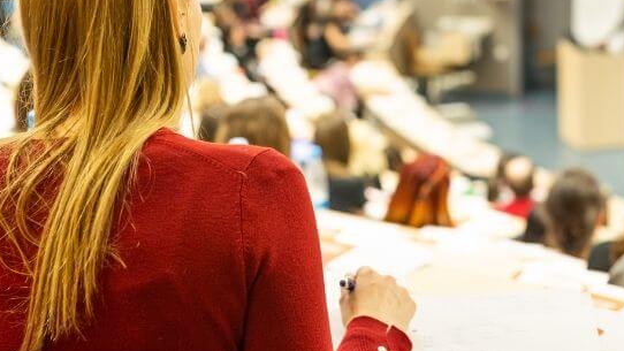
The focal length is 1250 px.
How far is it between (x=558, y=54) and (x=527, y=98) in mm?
1221

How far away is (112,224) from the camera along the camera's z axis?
123cm

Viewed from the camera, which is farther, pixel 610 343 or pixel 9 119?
pixel 9 119

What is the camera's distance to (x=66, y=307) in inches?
48.6

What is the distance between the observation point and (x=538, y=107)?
13.1m

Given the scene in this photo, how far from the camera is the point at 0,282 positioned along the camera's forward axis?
4.29 ft

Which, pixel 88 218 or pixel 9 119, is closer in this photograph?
pixel 88 218

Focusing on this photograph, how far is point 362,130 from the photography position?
29.0 feet

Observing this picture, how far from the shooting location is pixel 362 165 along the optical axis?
7.87 m

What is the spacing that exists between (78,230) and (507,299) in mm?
809

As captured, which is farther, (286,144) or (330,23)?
(330,23)

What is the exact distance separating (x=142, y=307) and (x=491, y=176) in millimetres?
7451

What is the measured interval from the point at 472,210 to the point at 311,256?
470 centimetres

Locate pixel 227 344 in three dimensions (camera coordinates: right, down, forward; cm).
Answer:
(-8, 17, 124)

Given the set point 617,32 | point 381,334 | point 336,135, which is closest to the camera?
point 381,334

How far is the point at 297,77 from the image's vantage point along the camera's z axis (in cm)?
993

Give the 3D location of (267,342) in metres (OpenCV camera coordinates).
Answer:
(-0.04, 0.16, 1.23)

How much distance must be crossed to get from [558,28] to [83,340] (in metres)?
12.9

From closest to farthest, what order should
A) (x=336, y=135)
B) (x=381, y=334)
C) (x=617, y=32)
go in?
(x=381, y=334) < (x=336, y=135) < (x=617, y=32)

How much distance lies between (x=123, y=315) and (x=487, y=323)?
69 cm

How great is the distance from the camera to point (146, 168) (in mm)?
1238

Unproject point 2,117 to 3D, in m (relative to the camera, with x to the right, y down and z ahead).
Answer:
(-1.54, -0.29, 6.25)

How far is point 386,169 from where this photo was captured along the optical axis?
26.9ft
